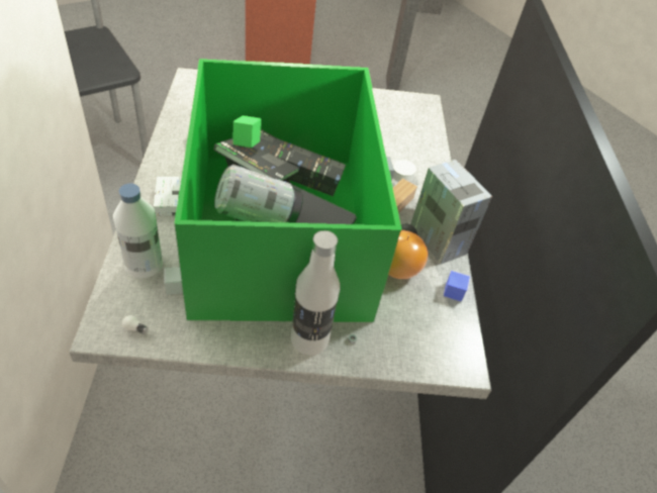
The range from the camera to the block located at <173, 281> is 91.4 cm.
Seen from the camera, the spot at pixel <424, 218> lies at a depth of 104.8 cm.
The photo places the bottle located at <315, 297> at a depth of 78.4 cm.
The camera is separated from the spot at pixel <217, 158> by 116.6 cm.
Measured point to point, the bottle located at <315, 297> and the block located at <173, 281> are 26.4 cm apart.
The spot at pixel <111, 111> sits 266.3 cm from the camera.
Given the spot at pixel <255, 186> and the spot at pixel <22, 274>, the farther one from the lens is the spot at pixel <22, 274>.
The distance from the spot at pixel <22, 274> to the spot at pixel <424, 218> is 86.3 cm.
